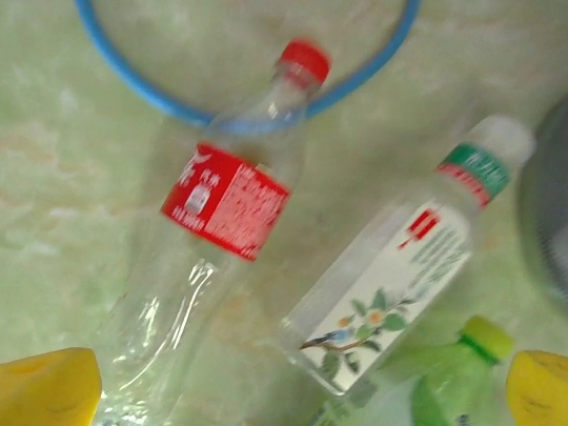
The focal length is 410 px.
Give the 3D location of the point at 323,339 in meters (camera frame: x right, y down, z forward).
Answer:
(0.022, 0.069, 0.224)

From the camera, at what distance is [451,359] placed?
0.254 meters

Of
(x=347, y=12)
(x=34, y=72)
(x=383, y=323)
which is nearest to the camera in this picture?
(x=383, y=323)

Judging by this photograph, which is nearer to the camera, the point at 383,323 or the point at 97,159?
the point at 383,323

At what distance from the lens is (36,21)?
257 mm

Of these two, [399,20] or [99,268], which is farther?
[399,20]

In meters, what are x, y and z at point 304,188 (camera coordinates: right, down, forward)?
(0.014, -0.017, 0.285)

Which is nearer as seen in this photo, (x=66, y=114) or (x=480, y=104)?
(x=66, y=114)

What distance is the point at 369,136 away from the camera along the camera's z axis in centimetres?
29.2

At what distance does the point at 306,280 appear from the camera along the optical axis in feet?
0.936

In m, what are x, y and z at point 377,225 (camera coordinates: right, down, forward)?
(0.056, 0.008, 0.244)

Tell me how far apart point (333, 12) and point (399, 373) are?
24.2 centimetres

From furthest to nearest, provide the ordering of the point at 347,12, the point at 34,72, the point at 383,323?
the point at 347,12
the point at 34,72
the point at 383,323

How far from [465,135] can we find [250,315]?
204mm

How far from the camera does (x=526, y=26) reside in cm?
31.0

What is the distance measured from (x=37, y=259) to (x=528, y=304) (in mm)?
350

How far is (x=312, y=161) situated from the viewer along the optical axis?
11.25 inches

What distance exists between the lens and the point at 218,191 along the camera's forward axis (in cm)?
21.5

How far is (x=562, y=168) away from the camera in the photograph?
0.279 meters

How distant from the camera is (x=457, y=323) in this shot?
304 millimetres

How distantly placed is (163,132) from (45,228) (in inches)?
3.71

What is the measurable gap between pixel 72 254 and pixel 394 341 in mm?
205

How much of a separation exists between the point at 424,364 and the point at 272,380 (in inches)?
4.02
